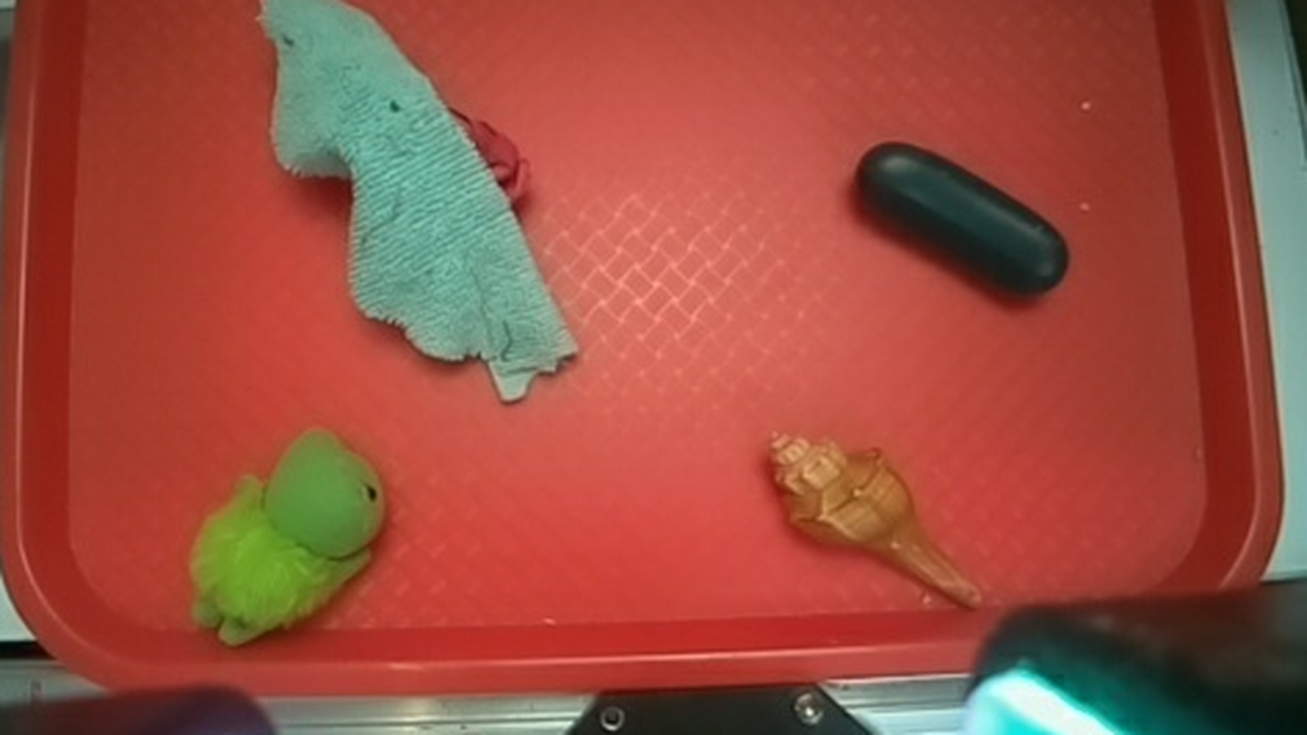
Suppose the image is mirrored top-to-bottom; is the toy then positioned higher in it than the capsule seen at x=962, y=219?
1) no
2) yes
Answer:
2
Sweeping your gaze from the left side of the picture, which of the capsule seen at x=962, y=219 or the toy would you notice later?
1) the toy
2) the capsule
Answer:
2
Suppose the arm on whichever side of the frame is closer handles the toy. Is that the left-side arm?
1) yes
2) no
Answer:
1
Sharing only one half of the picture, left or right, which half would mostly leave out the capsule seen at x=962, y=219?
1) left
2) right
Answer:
1
